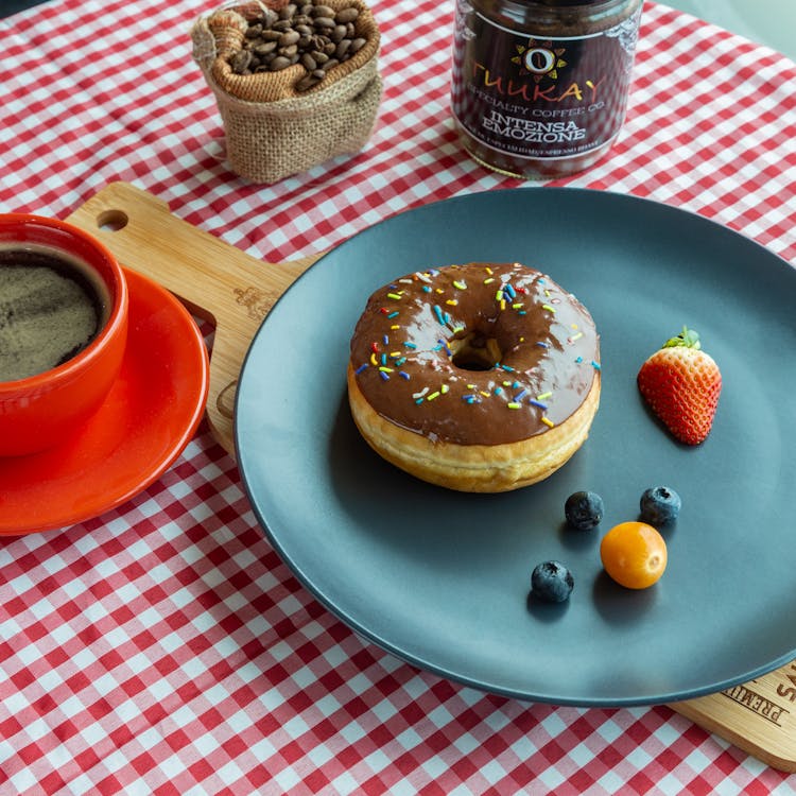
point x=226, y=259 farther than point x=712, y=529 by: 9.1 centimeters
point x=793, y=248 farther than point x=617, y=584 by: 12.1 centimeters
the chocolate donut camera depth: 56.1 centimeters
